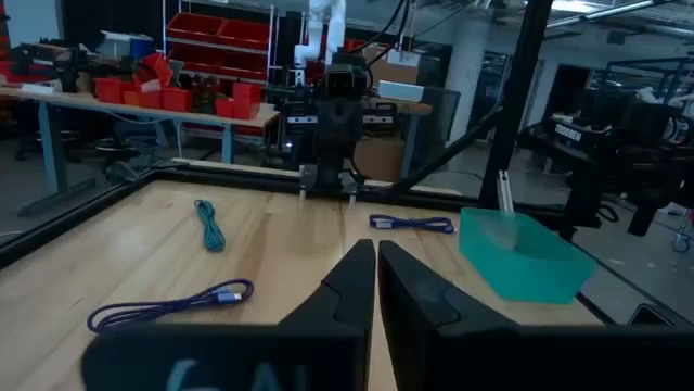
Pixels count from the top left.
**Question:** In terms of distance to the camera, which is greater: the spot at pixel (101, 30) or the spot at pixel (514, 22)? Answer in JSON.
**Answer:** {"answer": "spot at pixel (514, 22)"}

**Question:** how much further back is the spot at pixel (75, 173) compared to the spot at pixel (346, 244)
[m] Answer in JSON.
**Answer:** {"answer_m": 2.42}

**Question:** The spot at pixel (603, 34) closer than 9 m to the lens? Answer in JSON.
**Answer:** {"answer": true}

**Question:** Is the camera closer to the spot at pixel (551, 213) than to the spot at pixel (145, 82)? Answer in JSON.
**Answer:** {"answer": true}

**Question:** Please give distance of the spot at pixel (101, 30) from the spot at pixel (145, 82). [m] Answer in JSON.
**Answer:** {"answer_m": 2.94}

